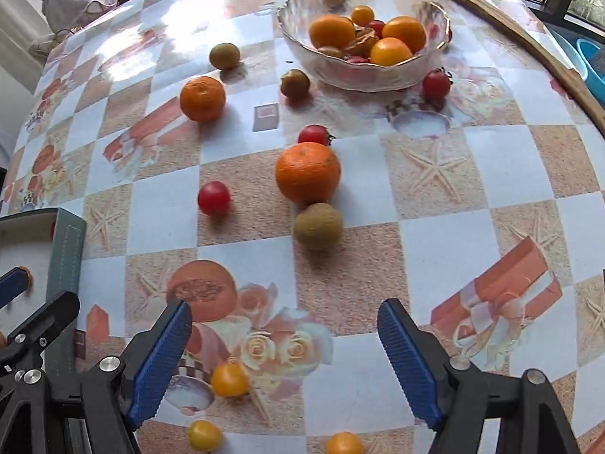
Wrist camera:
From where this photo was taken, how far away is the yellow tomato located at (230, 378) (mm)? 151 millimeters
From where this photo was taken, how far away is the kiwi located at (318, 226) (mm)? 157 millimeters
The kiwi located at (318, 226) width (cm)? 2.8 centimeters
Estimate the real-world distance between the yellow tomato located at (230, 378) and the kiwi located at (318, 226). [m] 0.100 meters
